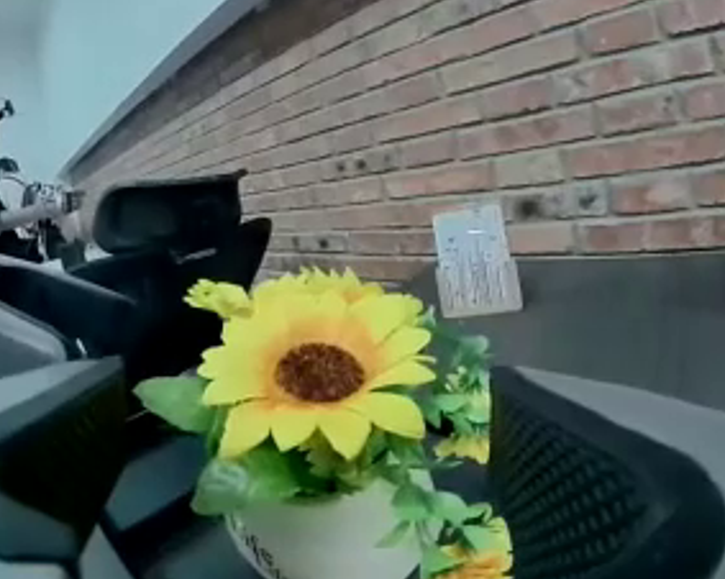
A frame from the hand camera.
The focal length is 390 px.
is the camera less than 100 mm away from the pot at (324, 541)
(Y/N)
N
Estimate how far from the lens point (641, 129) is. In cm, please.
~46.1 cm
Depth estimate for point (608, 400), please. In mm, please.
~65 mm
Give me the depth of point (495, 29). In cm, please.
~51.6 cm
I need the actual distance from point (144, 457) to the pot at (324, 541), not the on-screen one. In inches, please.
~7.7 in
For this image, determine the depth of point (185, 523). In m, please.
~0.241 m
